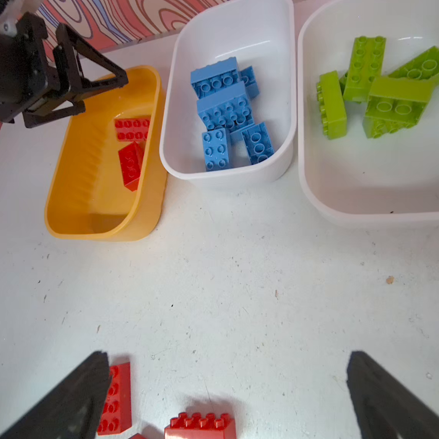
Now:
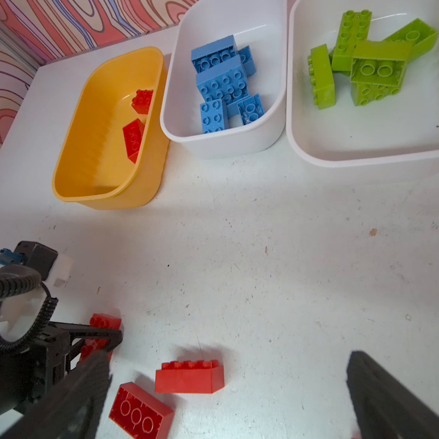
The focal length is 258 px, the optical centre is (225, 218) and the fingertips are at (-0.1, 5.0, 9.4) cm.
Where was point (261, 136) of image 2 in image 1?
[269, 172]
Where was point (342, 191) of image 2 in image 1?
[355, 232]
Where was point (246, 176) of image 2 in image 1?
[253, 210]
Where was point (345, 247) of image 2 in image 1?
[361, 295]
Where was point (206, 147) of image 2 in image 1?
[210, 181]
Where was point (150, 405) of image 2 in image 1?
out of view
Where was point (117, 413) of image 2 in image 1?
out of view
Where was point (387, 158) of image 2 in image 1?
[410, 215]
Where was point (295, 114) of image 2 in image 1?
[306, 153]
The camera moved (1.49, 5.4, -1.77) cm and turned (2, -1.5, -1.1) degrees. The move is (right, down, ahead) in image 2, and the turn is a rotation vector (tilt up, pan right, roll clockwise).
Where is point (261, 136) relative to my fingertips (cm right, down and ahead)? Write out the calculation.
Same point in image 1: (269, 172)
Lens distortion: small
With the camera's turn undone = (269, 172) rotated by (-2, 1.5, 1.1) degrees = (277, 182)
Shift in y = 182 − 136 = 46 px
Pixels from centre = 182 − 218 = -36 px
Depth = (focal length × move down − pixels from centre × move ahead) / shift = (258 × 5.4 − (-36) × (-1.77)) / 46 = (1393.2 − 63.72) / 46 = 1329.48 / 46 = 28.9 cm
Right of the camera ≈ 4.0 cm
Down from the camera ≈ -8.6 cm
From the fingertips = (right, down, depth) − fingertips = (4.0, -8.6, 28.9) − (-0.1, 5.0, 9.4) = (4.1, -13.6, 19.5) cm
Is that point where the fingertips would close? no
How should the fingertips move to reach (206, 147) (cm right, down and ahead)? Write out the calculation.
Same point in image 1: (210, 181)
Lens distortion: small
With the camera's turn undone = (210, 181) rotated by (-2, 1.5, 1.1) degrees = (217, 190)
Shift in y = 190 − 147 = 43 px
Pixels from centre = 190 − 218 = -28 px
Depth = (focal length × move down − pixels from centre × move ahead) / shift = (258 × 5.4 − (-28) × (-1.77)) / 43 = (1393.2 − 49.56) / 43 = 1343.64 / 43 = 31.2 cm
Right of the camera ≈ -2.3 cm
Down from the camera ≈ -8.1 cm
From the fingertips = (right, down, depth) − fingertips = (-2.3, -8.1, 31.2) − (-0.1, 5.0, 9.4) = (-2.2, -13.1, 21.8) cm
Is that point where the fingertips would close? no
